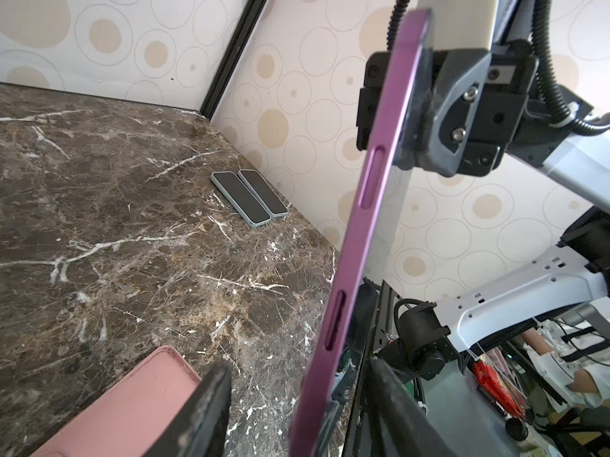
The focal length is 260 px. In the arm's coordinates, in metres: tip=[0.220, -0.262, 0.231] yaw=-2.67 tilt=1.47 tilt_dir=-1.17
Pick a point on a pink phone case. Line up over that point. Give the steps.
Pink phone case: at (383, 138)
Spot straight below the gripper: below the image
Gap right in the image ≈ -0.021 m
Gap up in the image ≈ 0.027 m
Image right, in the arm's axes = (cos(yaw), sin(yaw)) = (cos(-2.67), sin(-2.67)) = (-0.891, -0.454)
Image up, in the arm's axes = (-sin(yaw), cos(yaw)) = (0.454, -0.891)
Move = gap right × image right + gap up × image up = -0.021 × (-0.891, -0.454) + 0.027 × (0.454, -0.891) = (0.031, -0.015) m
Goal = tip + move = (0.220, -0.262) + (0.031, -0.015) = (0.251, -0.277) m
Distance to move = √(0.031² + (-0.015)²) = 0.034 m
Lined up before the move (within 0.02 m)? 0.034 ≥ 0.02, so no
